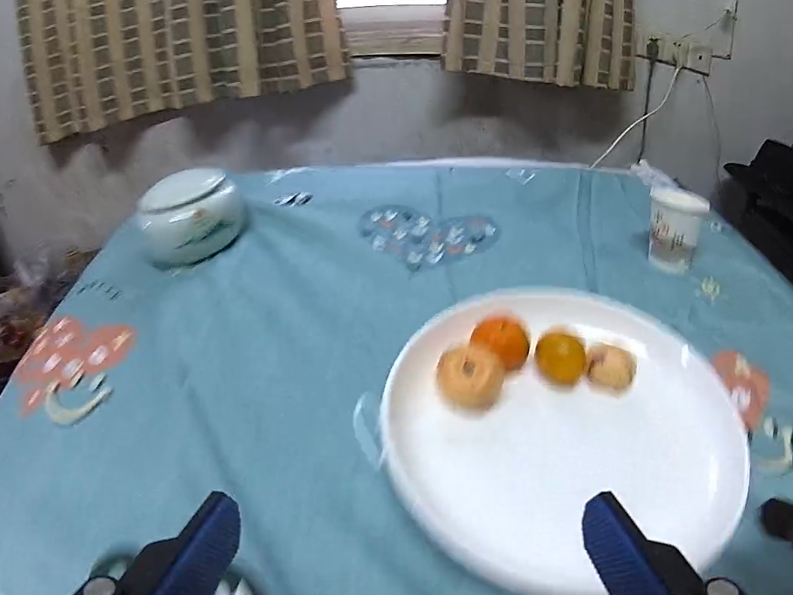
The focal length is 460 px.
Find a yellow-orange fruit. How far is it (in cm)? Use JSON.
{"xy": [561, 357], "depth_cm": 31.8}
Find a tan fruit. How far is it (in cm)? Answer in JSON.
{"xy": [470, 378], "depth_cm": 30.3}
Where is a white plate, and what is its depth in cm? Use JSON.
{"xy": [560, 492], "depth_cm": 27.0}
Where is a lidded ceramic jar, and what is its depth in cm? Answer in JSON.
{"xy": [193, 225], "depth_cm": 45.2}
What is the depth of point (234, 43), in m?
0.72
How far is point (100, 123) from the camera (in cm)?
82.4
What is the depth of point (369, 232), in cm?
51.0
